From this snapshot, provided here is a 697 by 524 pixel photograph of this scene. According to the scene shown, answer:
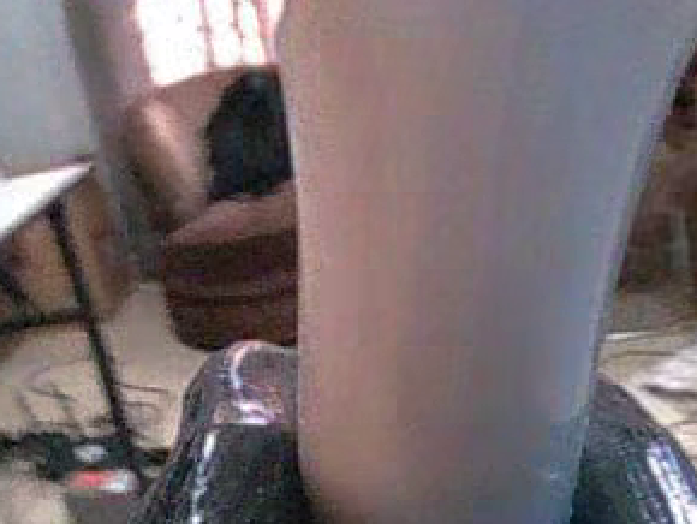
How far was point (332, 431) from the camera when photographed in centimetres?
6.7

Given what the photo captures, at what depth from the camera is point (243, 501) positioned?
70mm

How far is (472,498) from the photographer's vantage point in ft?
0.21

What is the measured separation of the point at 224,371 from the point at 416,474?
0.03m

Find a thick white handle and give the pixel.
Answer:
[489, 92]

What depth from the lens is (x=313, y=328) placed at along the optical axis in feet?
0.21

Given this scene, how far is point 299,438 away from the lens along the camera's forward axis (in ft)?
0.24

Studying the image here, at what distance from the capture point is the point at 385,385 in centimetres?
6.2

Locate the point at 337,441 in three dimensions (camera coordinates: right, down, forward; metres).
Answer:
(-0.001, 0.012, 0.067)

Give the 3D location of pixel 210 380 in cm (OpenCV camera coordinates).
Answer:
(-1.3, 1.1, 9.1)

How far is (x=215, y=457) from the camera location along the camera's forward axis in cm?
7.4

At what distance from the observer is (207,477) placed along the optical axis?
7.2 cm
